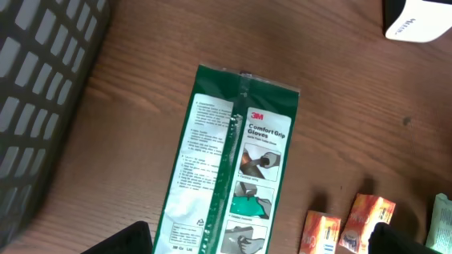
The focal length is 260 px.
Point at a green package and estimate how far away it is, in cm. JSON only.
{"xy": [212, 236], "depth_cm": 30.8}
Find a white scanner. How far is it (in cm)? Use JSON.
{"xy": [419, 19], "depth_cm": 35.3}
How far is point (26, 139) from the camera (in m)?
0.220
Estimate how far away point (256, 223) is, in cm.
31.8
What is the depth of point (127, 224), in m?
0.305
